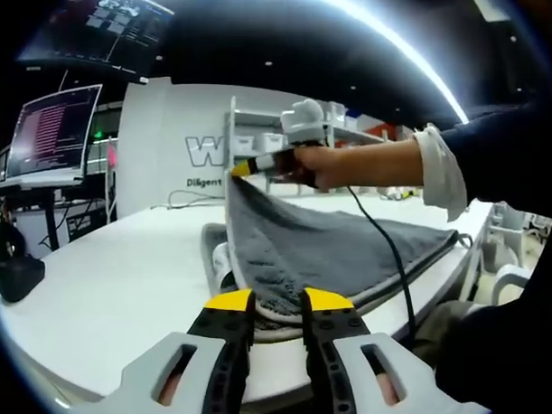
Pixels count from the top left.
Q1. Quick one: depth of the white lettered panel at pixel (x=165, y=144)?
A1. 7.7 feet.

Q2. Work out whether pixel (x=344, y=61) or the grey towel at pixel (x=332, y=248) is the more distant one.
A2. Pixel (x=344, y=61) is deeper.

Q3. Which of these is closer to the viewer: the white table at pixel (x=120, y=279) or pixel (x=207, y=168)?
A3. Looks like the white table at pixel (x=120, y=279).

Q4. Depth reading at pixel (x=188, y=132)?
A4. Around 8.2 feet.

Q5. Which has more distance from the camera: pixel (x=219, y=173) or pixel (x=433, y=188)?
A5. My answer is pixel (x=219, y=173).

